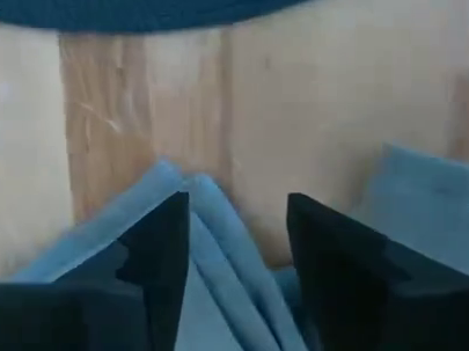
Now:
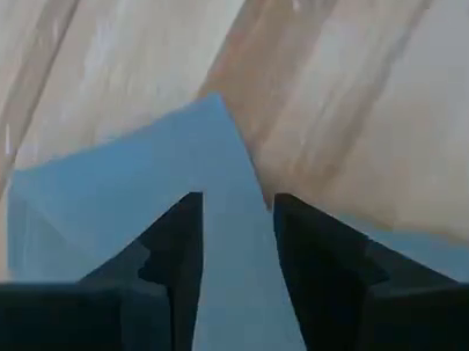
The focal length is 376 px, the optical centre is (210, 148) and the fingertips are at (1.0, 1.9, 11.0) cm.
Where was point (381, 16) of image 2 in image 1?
[195, 99]
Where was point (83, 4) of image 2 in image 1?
out of view
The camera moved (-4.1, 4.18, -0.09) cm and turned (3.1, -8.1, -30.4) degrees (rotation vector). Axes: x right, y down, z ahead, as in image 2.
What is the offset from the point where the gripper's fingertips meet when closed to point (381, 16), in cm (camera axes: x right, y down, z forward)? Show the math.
Match in image 1: (195, 99)
Lens distortion: small
Without the rotation = (195, 99) rotated by (-3.1, 8.1, 30.4) degrees = (268, 131)
Shift in y = 131 - 16 = 115 px
Pixels from centre = 131 - 148 = -17 px
Depth = (focal length * move down - pixels from centre * move ahead) / shift = (376 * 4.18 - (-17) * (-0.09)) / 115 = (1571.68 - 1.53) / 115 = 1570.15 / 115 = 13.7 cm
Right of the camera = (x - centre x) * depth / focal length = (381 - 210) * 13.7 / 376 = 6.2 cm
Down from the camera = (y - centre y) * depth / focal length = (16 - 148) * 13.7 / 376 = -4.8 cm
From the fingertips = (right, down, depth) - fingertips = (6.2, -4.8, 13.7) - (1.0, 1.9, 11.0) = (5.2, -6.7, 2.7) cm
Would the fingertips close on that exact spot? no
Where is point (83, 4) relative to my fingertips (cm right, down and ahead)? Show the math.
Match in image 1: out of view, so can't triangulate
Depth by eye ≈ 17.0 cm
Right of the camera = (x - centre x) * depth / focal length = (83 - 210) * 17.0 / 376 = -5.7 cm
Down from the camera = (y - centre y) * depth / focal length = (4 - 148) * 17.0 / 376 = -6.5 cm
From the fingertips = (right, down, depth) - fingertips = (-5.7, -6.5, 17.0) - (1.0, 1.9, 11.0) = (-6.7, -8.4, 6.0) cm
Would the fingertips close on that exact spot? no
